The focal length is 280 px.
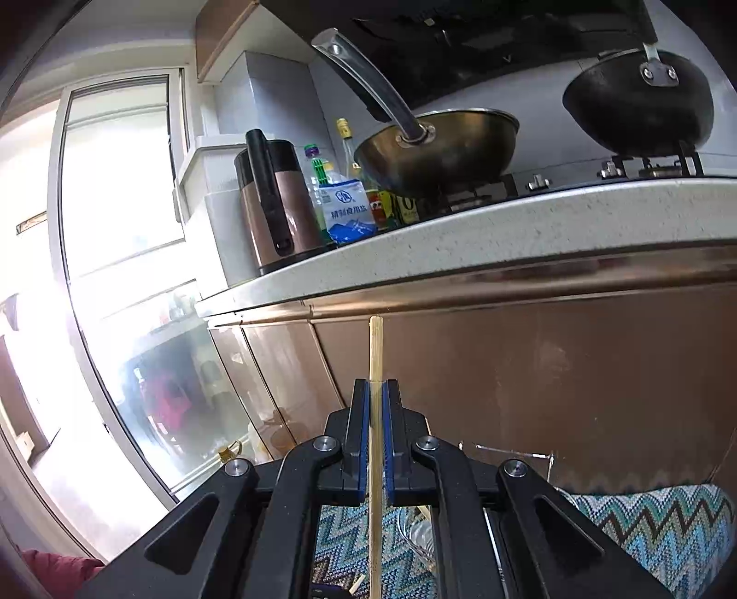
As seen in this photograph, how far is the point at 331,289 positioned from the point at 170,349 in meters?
0.849

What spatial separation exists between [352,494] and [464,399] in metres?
0.251

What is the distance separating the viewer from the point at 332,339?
38.1cm

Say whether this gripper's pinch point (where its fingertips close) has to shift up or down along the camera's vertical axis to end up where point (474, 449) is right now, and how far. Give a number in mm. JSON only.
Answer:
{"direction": "down", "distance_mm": 131}

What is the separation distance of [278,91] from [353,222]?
2.081ft

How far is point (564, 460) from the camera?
0.234 metres

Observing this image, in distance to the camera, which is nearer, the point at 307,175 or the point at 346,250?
the point at 346,250

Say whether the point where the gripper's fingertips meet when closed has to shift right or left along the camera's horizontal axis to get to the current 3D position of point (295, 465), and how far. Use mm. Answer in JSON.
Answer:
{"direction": "left", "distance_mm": 22}

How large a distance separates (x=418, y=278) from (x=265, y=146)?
35.9cm

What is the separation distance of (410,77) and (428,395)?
0.796m

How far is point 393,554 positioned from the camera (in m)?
0.249

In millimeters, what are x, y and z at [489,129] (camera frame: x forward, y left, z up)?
(349, -179, 288)

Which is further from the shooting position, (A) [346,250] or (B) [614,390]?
(A) [346,250]

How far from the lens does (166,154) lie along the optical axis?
76.0 cm

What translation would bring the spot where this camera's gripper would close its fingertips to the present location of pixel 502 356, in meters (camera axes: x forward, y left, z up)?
(0.114, -0.117, -0.003)

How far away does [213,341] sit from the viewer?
0.735 meters

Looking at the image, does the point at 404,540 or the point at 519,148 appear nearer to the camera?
the point at 404,540

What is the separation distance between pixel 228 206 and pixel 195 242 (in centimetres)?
16.1

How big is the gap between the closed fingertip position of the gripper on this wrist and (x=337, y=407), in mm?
342

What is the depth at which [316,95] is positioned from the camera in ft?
2.776

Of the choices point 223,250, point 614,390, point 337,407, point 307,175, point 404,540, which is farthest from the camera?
point 307,175

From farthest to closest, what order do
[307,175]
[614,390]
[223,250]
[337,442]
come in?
1. [307,175]
2. [223,250]
3. [614,390]
4. [337,442]

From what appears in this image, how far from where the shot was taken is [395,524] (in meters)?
0.296

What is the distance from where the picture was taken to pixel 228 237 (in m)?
0.521

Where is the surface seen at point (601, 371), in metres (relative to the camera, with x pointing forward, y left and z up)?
(0.186, -0.198, -0.050)

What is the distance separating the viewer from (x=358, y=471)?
7.0 cm

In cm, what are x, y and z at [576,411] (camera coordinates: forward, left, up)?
(21.1, -19.4, -9.3)
